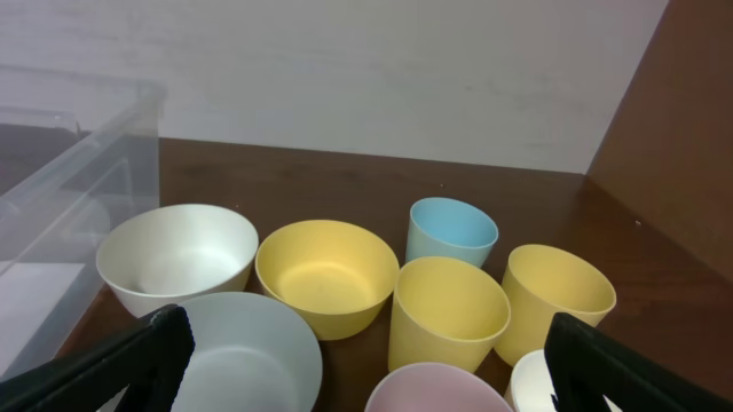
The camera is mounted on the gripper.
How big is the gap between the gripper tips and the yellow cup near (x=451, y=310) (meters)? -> 0.204 m
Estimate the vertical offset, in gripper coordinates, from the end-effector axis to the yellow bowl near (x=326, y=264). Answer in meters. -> down: 0.135 m
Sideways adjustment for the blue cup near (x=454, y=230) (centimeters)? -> right: 8.5 cm
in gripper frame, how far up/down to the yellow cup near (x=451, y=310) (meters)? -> down: 0.120 m
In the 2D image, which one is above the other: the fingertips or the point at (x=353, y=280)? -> the point at (x=353, y=280)
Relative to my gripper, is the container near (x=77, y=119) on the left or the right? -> left
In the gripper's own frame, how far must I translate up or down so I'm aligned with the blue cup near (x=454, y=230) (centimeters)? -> down: 9.8 cm
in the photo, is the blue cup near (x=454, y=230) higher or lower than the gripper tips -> higher
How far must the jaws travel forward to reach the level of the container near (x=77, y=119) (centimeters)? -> 28.3 cm
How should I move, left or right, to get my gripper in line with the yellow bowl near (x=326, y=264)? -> left
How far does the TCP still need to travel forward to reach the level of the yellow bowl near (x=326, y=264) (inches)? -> 9.3 in
